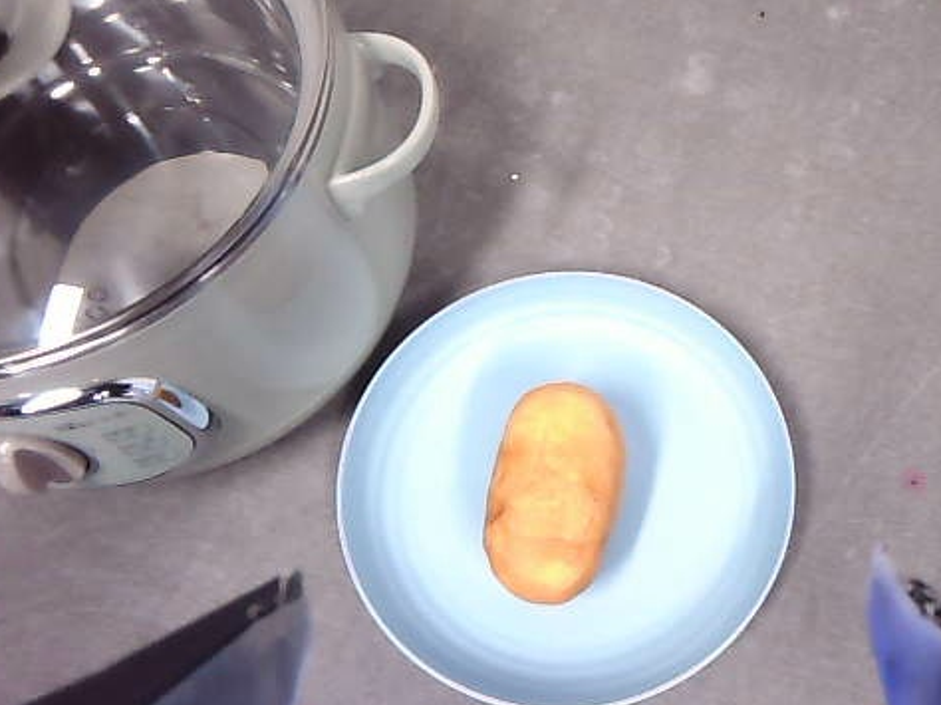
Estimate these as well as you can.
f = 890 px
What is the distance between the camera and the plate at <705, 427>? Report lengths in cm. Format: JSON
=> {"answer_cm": 41.6}
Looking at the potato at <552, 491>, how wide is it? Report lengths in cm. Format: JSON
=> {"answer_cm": 5.4}
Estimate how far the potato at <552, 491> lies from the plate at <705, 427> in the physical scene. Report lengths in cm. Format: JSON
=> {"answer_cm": 9.5}
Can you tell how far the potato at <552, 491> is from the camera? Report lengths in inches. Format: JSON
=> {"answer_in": 14.0}
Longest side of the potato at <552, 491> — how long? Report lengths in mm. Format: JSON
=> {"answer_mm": 90}
